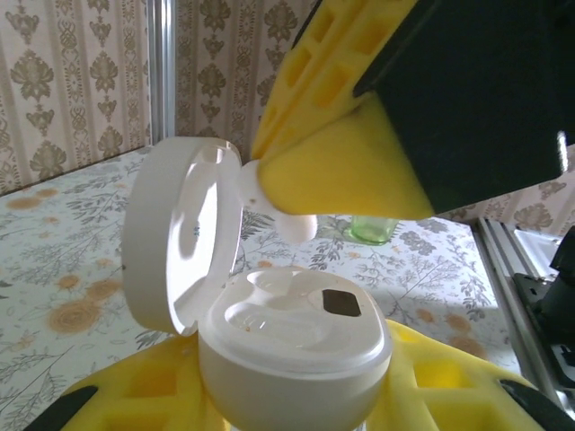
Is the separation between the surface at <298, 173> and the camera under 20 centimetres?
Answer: yes
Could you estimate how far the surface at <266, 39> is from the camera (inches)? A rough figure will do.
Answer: roughly 27 inches
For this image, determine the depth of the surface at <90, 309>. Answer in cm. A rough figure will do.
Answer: roughly 34 centimetres
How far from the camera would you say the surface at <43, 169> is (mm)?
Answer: roughly 579 millimetres
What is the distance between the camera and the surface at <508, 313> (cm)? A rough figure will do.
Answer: roughly 44 centimetres
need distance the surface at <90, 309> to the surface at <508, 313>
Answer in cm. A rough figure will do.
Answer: roughly 48 centimetres
